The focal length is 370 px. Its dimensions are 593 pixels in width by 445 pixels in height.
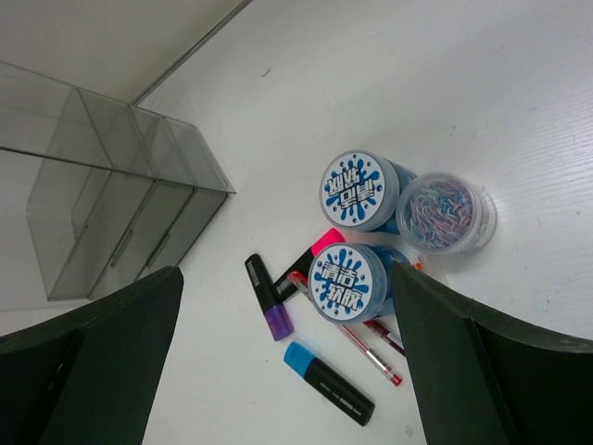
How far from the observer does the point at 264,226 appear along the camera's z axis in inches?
17.68

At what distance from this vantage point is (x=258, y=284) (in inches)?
16.84

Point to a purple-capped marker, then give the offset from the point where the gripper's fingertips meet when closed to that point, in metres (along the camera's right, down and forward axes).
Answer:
(269, 297), offset (-0.028, 0.062, 0.267)

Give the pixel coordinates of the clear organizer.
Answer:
(111, 213)

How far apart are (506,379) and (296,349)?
13.19 inches

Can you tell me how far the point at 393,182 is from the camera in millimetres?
273

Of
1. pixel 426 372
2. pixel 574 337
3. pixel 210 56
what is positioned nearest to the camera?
pixel 574 337

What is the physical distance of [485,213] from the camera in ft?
0.849

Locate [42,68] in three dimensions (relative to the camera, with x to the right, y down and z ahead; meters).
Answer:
(-0.444, -0.272, 0.626)

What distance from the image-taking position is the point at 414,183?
0.898 ft

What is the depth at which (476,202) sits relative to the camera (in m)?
0.245

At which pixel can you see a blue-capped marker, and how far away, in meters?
(329, 382), 0.351 meters

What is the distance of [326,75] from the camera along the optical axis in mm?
407

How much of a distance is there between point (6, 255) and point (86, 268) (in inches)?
12.94

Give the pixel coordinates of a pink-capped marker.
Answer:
(315, 252)

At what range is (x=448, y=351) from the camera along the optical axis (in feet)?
0.305

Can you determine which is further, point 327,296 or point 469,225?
point 327,296

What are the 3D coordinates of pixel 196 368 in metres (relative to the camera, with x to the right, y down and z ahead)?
(-0.143, 0.202, 0.513)

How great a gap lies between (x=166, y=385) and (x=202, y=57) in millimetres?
520

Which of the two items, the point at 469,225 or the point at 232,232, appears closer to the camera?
the point at 469,225
